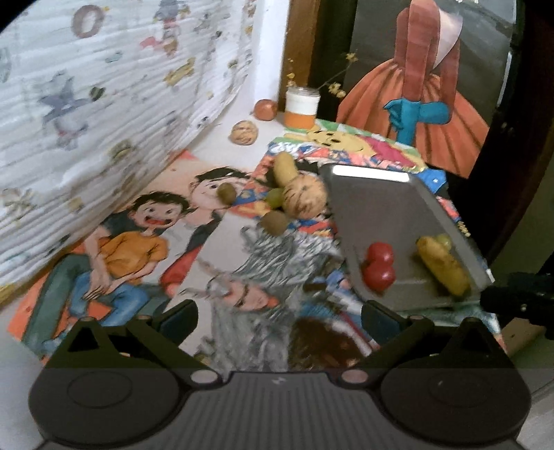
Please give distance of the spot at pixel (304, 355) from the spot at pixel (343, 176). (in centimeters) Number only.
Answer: 32.9
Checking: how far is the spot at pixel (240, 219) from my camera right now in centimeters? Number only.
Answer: 29.9
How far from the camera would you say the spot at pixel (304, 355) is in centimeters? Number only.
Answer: 17.7
